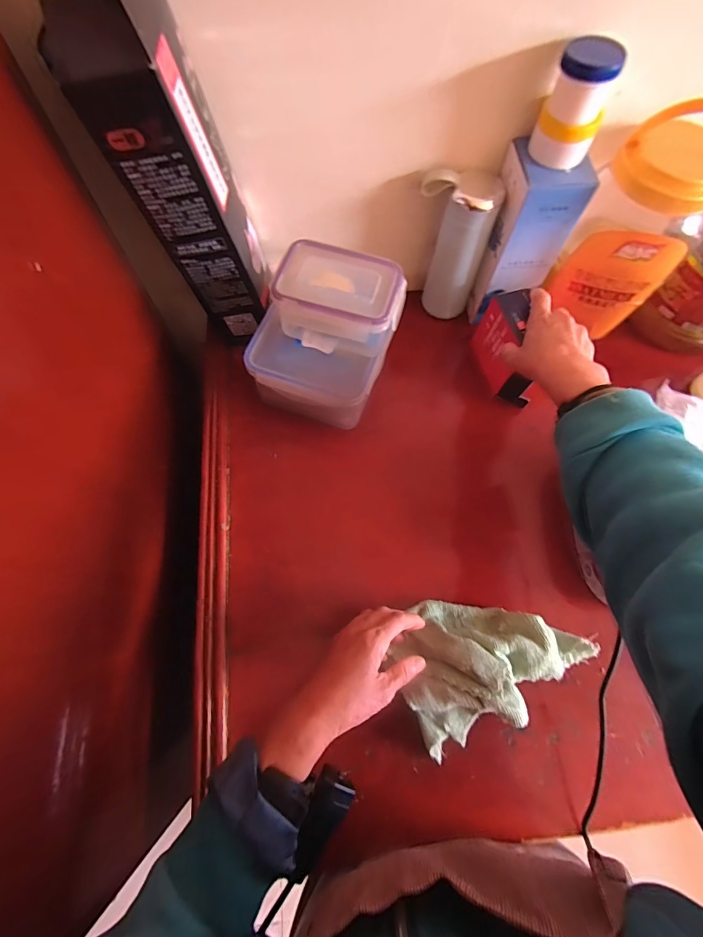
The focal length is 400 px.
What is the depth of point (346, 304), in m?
0.401
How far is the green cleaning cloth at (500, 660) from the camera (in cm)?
40.8
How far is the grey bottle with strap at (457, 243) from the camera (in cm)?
50.4
